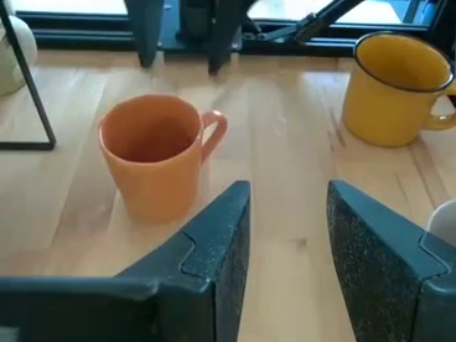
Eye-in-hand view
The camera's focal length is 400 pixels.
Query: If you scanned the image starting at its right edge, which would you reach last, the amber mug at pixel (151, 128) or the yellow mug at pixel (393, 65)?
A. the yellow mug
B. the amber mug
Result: B
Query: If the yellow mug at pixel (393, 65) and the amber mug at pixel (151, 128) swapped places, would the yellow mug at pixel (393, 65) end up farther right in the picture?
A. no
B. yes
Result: A
